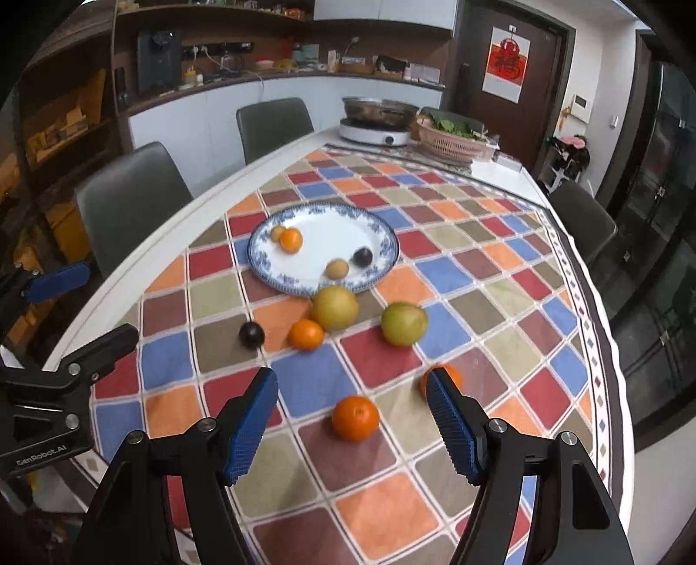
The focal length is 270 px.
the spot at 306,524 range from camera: 6.3 inches.
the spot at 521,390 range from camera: 10.0 inches.
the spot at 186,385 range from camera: 9.0 inches.
